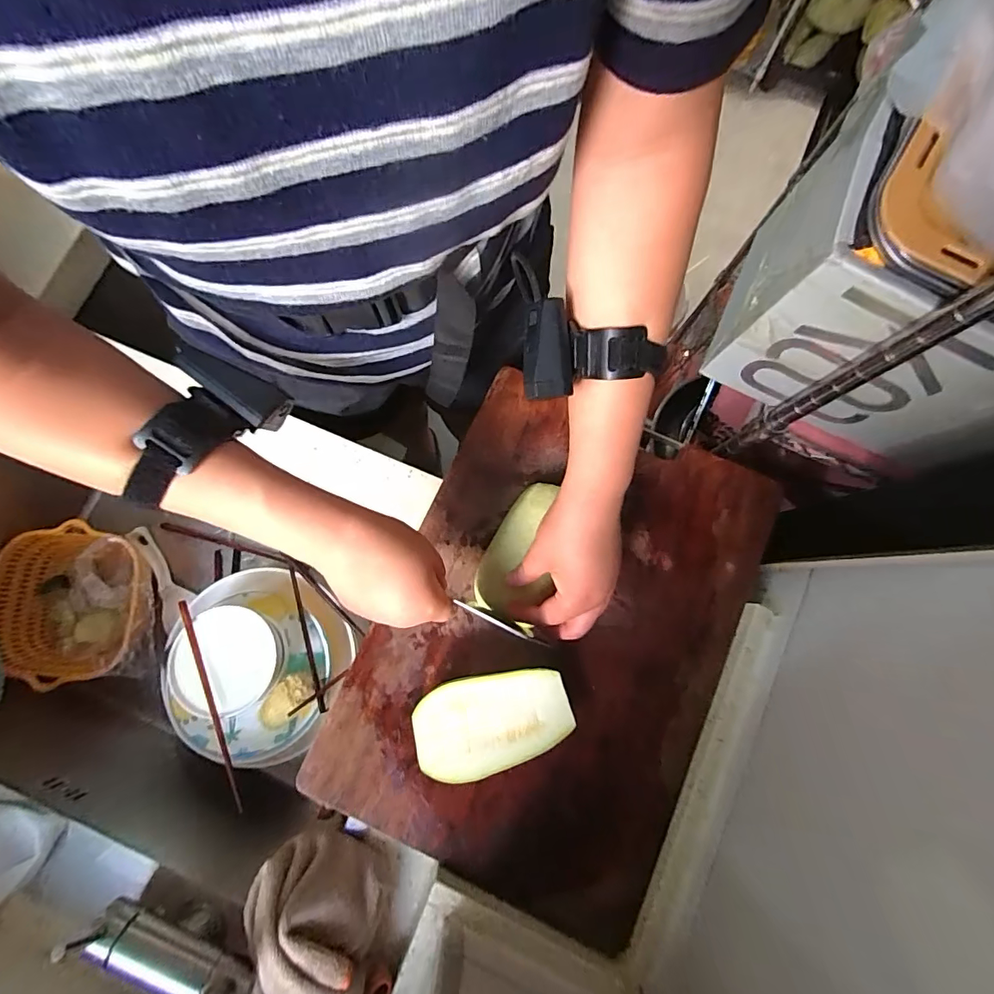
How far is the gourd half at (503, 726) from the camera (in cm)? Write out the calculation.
Edge pixels: (415, 747), (569, 698)
Physical size ≈ 15.4 cm
Apparent size = √((569 − 415)² + (747 − 698)²) = 162 px
Focal length ≈ 480 px
Distance from the camera = focal length × physical size ÷ apparent size = 480 × 15.4 ÷ 162 = 45.6 cm
